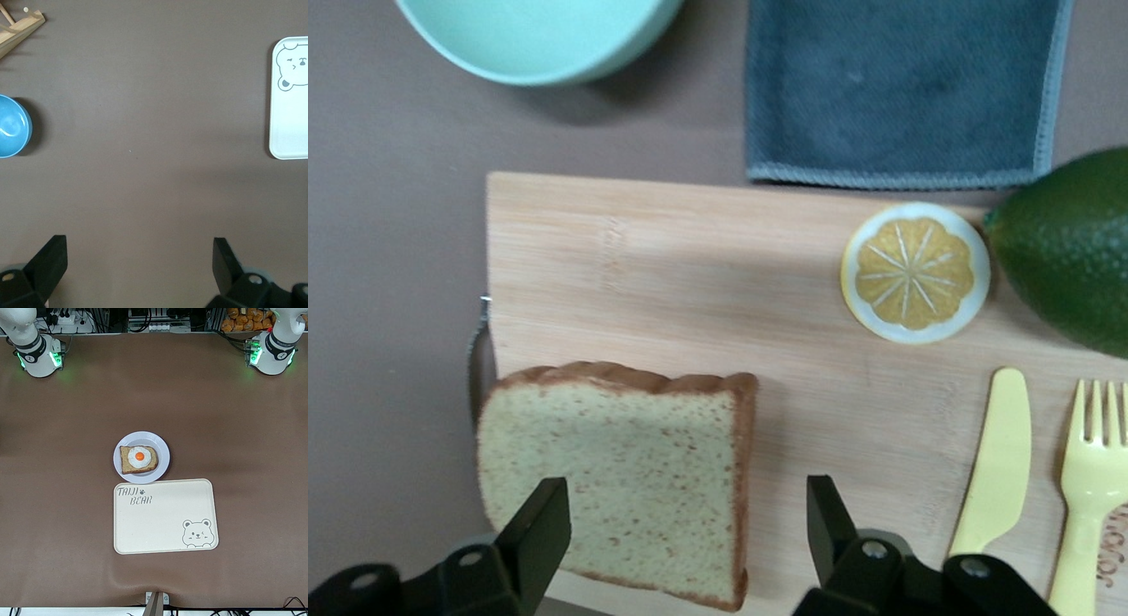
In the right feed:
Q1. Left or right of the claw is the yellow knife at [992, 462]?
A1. right

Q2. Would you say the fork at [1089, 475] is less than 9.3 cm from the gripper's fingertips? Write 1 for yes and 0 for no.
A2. 0

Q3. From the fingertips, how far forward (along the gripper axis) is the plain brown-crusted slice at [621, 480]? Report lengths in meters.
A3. 0.074

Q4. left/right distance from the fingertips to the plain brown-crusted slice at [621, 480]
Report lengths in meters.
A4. left 0.037

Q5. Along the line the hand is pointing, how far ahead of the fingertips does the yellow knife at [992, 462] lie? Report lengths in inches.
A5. 1.8

